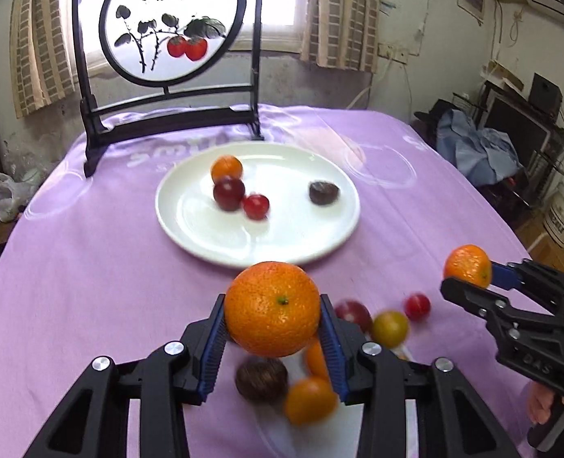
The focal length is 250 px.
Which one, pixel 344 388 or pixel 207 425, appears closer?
pixel 344 388

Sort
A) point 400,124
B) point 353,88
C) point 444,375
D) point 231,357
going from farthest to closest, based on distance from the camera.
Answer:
point 353,88 > point 400,124 > point 231,357 > point 444,375

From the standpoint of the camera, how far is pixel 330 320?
9.2 cm

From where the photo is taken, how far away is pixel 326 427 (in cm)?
15.0

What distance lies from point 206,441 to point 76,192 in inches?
16.58

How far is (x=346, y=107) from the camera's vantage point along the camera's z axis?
112.0cm

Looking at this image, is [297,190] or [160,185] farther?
[297,190]

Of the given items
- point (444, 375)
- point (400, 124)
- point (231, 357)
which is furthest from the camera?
point (400, 124)

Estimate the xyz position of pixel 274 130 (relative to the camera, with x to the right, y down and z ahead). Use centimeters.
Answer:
(-1.5, -20.7, 50.0)

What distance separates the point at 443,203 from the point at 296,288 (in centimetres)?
39.5

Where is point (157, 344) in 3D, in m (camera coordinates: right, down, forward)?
(-0.111, 0.102, 0.186)

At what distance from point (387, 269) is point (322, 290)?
87 millimetres

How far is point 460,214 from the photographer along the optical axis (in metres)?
0.357

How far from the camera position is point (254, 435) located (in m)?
0.142

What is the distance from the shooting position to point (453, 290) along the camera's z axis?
0.447ft

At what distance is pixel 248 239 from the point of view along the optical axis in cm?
27.9

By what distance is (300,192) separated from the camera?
1.145 feet

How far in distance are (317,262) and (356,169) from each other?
0.219m

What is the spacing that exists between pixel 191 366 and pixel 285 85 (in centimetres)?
116.4

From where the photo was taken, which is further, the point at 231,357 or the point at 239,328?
the point at 231,357

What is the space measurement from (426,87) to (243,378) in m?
1.541

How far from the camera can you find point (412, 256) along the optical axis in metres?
0.289

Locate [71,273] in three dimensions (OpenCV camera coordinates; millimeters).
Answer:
(-250, 50, 217)
